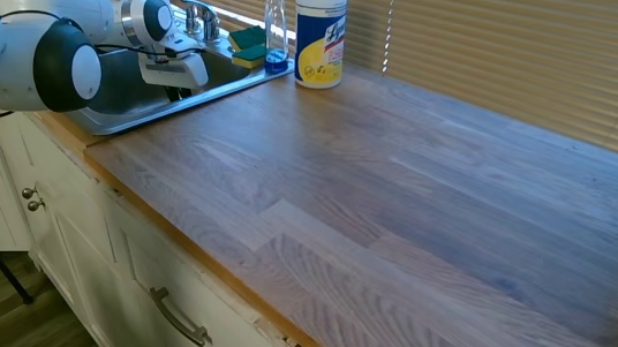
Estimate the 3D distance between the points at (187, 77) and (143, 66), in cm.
15.0
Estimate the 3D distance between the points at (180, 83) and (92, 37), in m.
0.374
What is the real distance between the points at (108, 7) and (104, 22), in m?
0.028
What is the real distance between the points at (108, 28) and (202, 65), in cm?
32.5
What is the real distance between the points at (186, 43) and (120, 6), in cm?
16.2
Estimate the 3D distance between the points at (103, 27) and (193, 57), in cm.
32.8
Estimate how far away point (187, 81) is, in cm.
104.1
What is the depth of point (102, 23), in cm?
68.8
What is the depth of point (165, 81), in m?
1.089
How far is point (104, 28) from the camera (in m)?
0.700
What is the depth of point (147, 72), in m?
1.114
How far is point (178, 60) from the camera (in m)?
1.007
